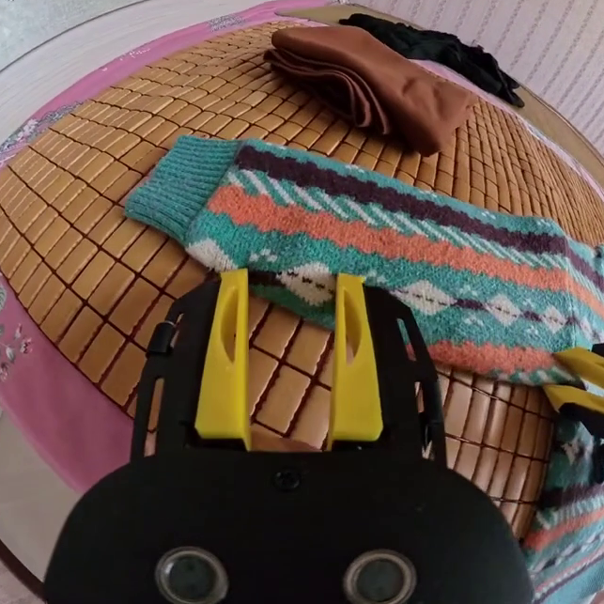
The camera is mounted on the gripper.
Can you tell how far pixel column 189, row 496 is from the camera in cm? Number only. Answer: 4.5
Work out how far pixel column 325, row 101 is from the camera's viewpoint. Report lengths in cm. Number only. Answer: 28.9
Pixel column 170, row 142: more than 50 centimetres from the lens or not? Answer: no
